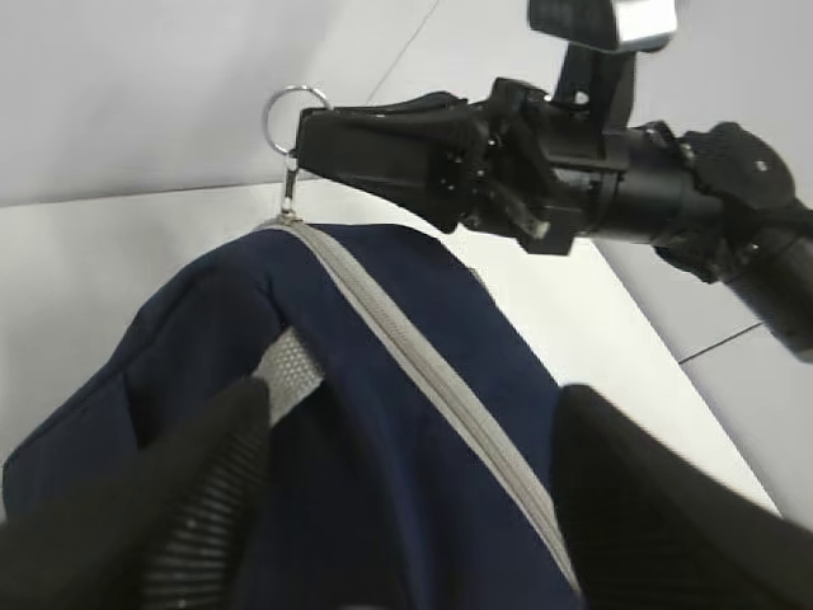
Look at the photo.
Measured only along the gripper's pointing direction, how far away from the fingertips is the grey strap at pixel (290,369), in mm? approximately 58 mm
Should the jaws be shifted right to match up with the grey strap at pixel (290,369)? no
